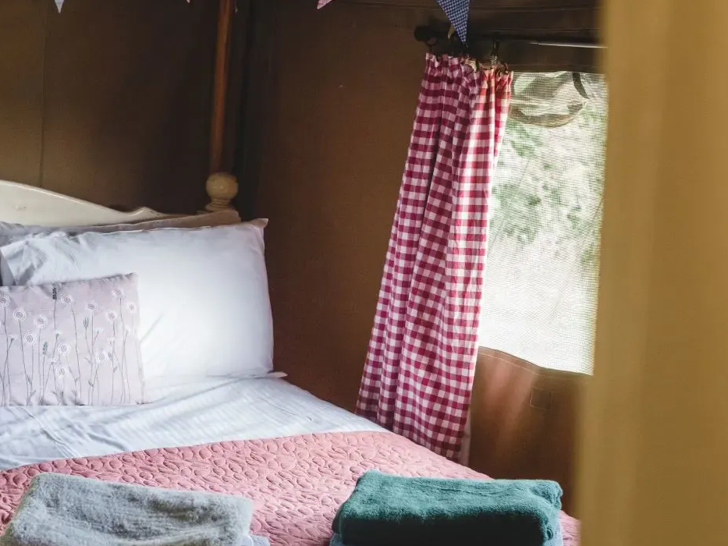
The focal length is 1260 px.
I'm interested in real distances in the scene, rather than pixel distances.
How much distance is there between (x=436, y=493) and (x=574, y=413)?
76 cm

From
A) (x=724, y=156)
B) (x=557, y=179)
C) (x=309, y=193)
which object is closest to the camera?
(x=724, y=156)

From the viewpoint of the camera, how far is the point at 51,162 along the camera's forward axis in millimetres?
3361

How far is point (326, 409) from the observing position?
3.03 meters

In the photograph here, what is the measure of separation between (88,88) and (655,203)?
114 inches

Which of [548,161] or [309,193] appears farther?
[309,193]

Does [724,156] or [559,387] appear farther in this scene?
[559,387]

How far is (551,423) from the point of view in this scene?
2.85m

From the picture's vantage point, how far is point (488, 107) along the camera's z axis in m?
2.89

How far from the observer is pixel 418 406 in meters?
3.05

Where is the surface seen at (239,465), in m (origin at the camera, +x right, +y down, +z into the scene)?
(-0.24, 0.38, 2.48)

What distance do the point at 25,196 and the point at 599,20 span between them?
150 cm

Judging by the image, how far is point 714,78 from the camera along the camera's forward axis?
0.68 meters

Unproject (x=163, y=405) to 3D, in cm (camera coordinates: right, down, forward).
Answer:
(-47, 31, 291)

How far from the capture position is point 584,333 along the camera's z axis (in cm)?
282

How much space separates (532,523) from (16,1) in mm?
2009

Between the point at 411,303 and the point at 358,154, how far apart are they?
1.58 ft

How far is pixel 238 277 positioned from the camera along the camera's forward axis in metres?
3.24

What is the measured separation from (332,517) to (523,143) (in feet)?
3.47

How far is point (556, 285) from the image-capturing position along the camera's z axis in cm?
286

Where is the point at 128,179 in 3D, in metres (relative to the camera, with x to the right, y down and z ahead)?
(-0.66, -0.26, 3.51)

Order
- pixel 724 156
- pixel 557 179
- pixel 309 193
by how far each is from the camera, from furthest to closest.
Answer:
pixel 309 193 > pixel 557 179 > pixel 724 156
